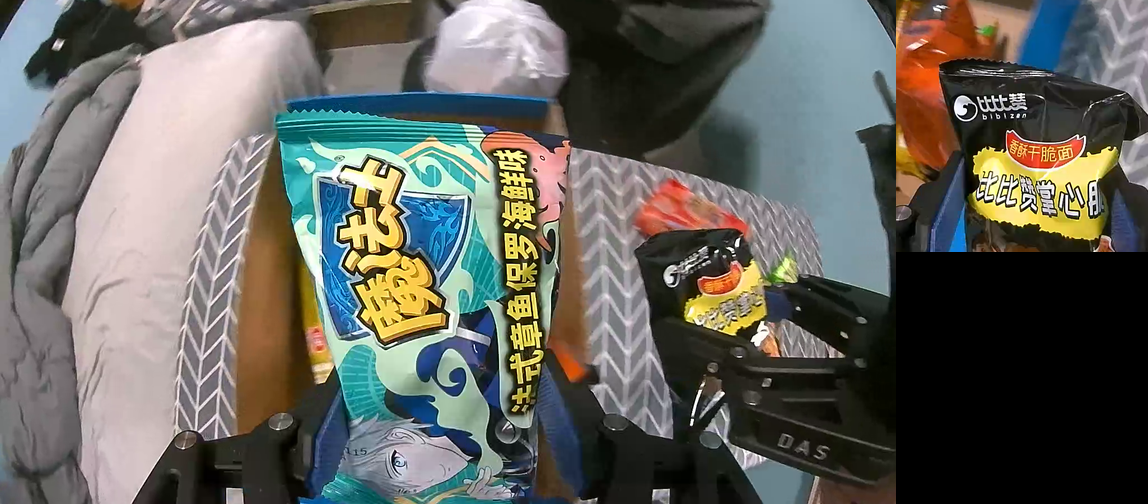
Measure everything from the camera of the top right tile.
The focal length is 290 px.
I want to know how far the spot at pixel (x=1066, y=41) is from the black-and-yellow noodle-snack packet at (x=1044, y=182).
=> Best guess: 21.8 cm.
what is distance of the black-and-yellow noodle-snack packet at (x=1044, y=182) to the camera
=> Estimated at 10.1 cm.
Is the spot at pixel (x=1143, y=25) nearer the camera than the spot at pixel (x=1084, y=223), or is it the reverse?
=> That's the spot at pixel (x=1084, y=223).
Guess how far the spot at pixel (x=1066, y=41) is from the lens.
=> 28.7 cm or so.
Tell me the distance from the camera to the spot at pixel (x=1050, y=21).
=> Roughly 22.1 cm.
